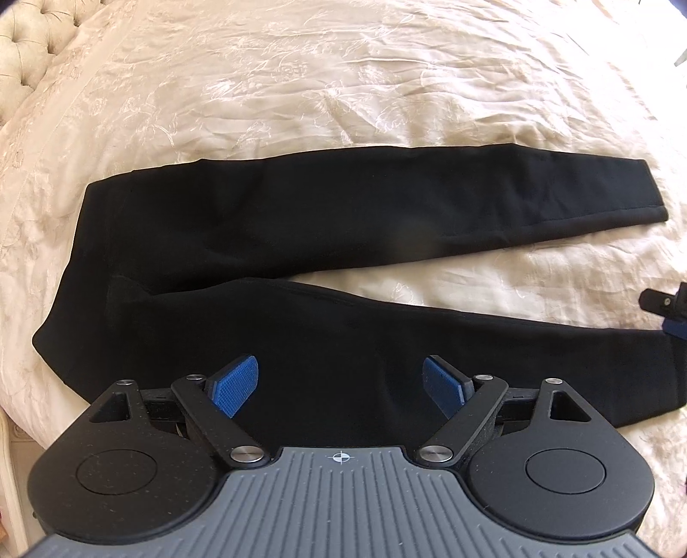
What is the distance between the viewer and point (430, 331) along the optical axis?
0.849ft

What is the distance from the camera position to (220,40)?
1.458ft

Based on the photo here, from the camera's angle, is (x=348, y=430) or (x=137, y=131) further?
(x=137, y=131)

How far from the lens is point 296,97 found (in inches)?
13.98

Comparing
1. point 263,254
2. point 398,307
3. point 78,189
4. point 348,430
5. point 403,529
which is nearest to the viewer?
point 403,529

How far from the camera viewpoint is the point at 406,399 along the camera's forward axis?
0.809ft

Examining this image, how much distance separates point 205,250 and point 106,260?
16.6cm

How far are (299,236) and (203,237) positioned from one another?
109 millimetres

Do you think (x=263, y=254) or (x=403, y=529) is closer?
(x=403, y=529)

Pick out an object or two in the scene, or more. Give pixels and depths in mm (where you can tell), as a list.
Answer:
- black pants [241,241]: 308 mm
- bed [301,86]: 361 mm
- tufted headboard [26,52]

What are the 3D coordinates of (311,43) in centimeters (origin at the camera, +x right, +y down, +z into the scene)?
(-4.6, -38.5, 39.7)

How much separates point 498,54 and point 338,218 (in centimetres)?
38.0

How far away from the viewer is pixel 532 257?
0.875ft

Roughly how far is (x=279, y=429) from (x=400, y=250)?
19.0 cm

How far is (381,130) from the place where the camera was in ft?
1.082

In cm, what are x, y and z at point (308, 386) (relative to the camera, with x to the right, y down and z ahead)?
(-2.7, 8.4, 25.5)

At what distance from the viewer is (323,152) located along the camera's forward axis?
324 millimetres

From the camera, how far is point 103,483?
4.1cm
